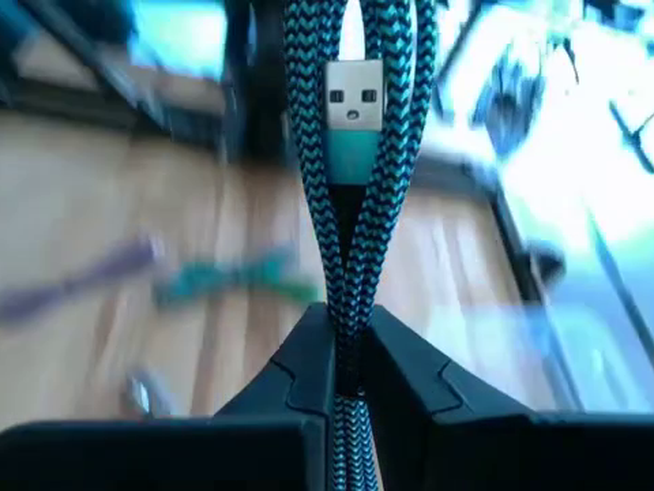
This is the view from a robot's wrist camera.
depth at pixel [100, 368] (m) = 0.400
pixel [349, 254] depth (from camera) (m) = 0.091
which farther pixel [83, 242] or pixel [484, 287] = pixel [484, 287]
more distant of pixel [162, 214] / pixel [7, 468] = pixel [162, 214]
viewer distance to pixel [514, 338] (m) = 0.558
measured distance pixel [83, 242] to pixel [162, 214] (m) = 0.092
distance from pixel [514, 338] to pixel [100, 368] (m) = 0.472
